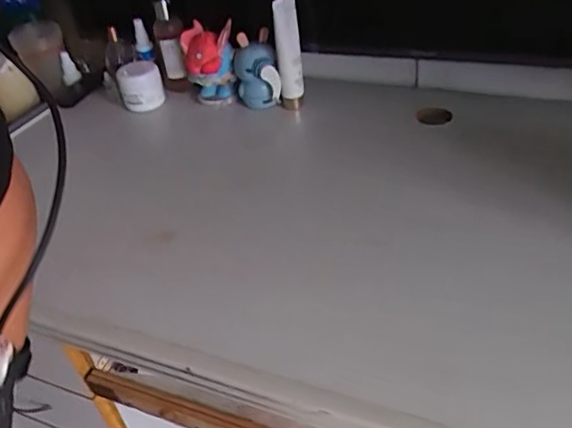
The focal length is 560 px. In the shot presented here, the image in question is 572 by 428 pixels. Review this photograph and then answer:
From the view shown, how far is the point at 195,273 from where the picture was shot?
0.911 metres

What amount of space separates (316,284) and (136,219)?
33.1 centimetres

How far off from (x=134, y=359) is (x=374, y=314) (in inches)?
12.01

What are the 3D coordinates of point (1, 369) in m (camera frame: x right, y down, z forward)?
(-0.179, 0.098, 0.355)

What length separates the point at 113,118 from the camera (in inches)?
36.01

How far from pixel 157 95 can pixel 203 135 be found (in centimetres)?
9.3

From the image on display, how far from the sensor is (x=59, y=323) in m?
0.565

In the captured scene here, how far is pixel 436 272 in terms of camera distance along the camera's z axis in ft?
2.001

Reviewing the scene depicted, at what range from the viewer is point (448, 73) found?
2.593 feet

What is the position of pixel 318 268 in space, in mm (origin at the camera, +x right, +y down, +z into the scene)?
(45, 76, 780)

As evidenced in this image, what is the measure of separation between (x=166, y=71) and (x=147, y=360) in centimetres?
50.6

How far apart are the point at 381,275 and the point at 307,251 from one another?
0.135 meters

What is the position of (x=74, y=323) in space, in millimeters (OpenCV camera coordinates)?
(-211, 110, 561)

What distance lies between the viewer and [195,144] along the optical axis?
2.917ft

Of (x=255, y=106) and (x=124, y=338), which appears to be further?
(x=255, y=106)

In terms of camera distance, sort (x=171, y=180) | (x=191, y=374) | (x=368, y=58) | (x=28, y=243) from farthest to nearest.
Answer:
(x=171, y=180)
(x=368, y=58)
(x=191, y=374)
(x=28, y=243)

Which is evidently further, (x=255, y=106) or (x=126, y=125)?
(x=126, y=125)

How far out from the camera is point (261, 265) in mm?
827

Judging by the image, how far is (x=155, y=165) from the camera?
89.7 centimetres

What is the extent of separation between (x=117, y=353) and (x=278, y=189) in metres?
0.371

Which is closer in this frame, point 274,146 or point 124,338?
point 124,338

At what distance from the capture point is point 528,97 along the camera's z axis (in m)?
0.783

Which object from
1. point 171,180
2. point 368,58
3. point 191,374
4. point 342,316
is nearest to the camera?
point 191,374
